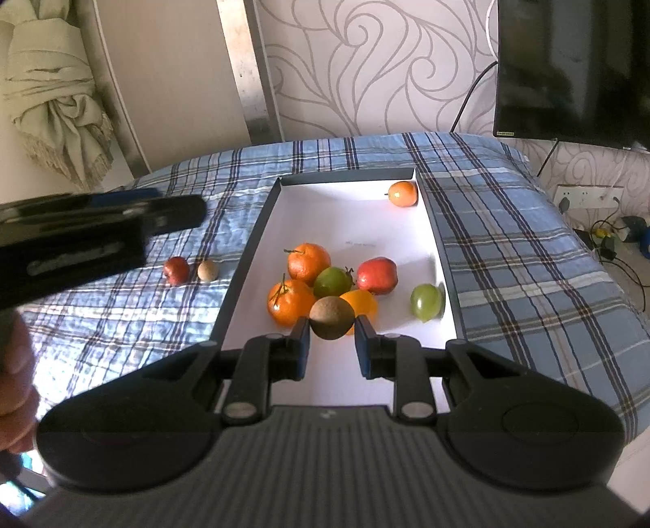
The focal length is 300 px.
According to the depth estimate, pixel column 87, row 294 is 12.4 inches from the camera.
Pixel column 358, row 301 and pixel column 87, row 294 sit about 14.5 inches from each other.
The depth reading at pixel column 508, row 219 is 12.3 inches.
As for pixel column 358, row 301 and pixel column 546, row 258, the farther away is pixel column 546, row 258.
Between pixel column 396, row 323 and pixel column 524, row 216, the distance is 8.8 inches.
